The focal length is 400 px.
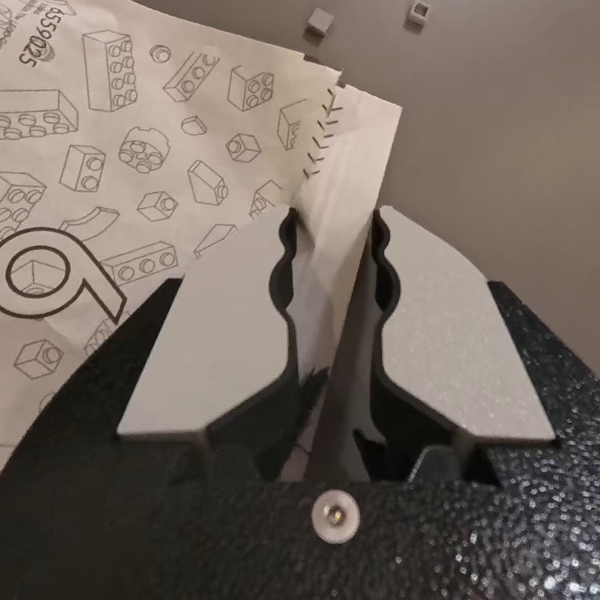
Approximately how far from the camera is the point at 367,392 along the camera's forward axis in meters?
0.148

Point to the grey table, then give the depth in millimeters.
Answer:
[525, 175], 150 millimeters

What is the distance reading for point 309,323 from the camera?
0.144m

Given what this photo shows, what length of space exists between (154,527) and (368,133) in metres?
0.134

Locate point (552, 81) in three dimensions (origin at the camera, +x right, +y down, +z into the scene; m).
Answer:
(0.108, -0.093, 0.149)

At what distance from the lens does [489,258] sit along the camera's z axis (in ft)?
0.492

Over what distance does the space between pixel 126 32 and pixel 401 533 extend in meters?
0.169

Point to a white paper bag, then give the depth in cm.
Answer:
(62,175), 13.0 cm

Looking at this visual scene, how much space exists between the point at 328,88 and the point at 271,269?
86 millimetres

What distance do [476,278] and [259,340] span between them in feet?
0.172

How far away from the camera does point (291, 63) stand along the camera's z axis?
0.458ft

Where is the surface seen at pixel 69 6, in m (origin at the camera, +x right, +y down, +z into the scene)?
(-0.082, -0.105, 0.134)

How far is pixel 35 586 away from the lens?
5.2cm

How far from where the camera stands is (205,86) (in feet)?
0.455

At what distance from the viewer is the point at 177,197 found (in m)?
0.136

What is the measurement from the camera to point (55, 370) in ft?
0.412
